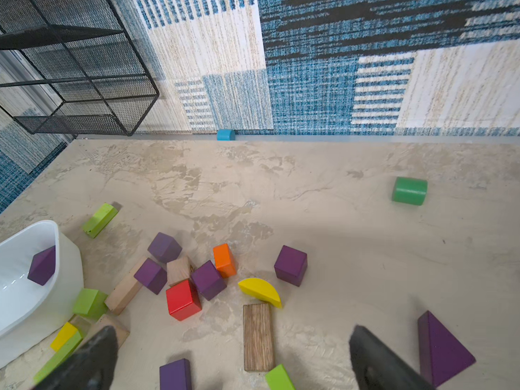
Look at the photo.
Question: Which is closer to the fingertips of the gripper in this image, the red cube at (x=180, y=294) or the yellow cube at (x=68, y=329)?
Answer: red cube

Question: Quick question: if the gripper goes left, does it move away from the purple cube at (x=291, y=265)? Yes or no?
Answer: yes

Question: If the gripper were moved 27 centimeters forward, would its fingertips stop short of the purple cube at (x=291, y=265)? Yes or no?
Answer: no

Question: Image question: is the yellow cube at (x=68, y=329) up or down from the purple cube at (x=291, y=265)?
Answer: down

